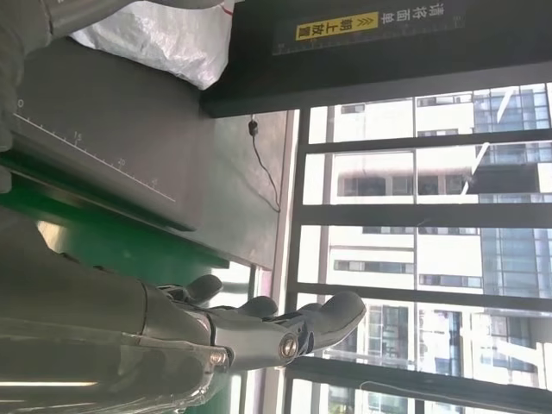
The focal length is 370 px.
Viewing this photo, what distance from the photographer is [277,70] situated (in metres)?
0.421

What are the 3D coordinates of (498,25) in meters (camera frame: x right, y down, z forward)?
(0.205, -0.168, 0.349)

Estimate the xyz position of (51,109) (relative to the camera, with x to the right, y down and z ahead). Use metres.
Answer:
(-0.157, -0.068, 0.253)

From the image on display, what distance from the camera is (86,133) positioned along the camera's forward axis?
0.282 meters

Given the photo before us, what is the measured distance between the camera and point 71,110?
0.268 m

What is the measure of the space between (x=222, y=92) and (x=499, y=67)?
0.932 feet

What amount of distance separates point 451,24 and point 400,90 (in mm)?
75

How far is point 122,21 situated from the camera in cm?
28.5

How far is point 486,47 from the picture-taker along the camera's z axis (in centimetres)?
35.0

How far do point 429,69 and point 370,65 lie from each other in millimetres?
56

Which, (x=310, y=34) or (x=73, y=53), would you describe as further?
(x=310, y=34)

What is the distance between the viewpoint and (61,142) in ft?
0.857

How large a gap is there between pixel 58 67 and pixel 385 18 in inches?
12.36

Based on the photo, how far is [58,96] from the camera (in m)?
0.258

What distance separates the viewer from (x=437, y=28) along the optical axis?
36.8 cm

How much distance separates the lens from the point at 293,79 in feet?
1.345

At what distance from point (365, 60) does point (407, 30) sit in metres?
0.049

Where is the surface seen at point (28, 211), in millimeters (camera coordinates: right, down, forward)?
(-200, 4, 291)

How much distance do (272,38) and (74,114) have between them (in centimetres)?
25.3
